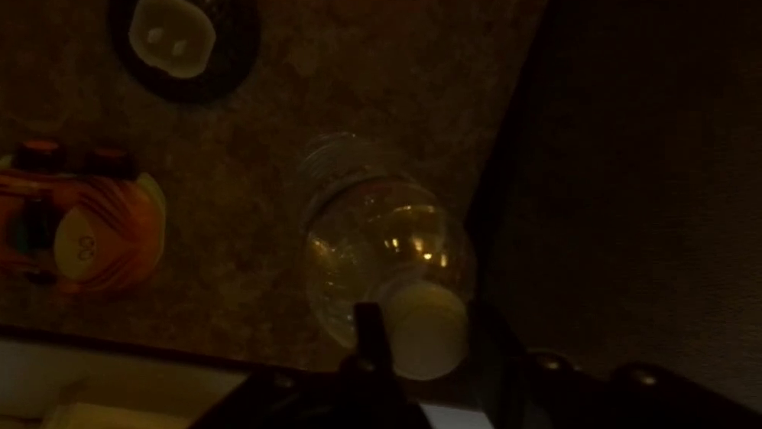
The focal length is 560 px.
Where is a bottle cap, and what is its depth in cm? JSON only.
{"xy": [426, 320], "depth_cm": 16.0}
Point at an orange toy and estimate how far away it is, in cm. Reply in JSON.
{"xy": [63, 228], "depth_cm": 34.2}
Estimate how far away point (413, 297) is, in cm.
16.1
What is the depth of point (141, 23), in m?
0.273
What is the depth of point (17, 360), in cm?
49.7
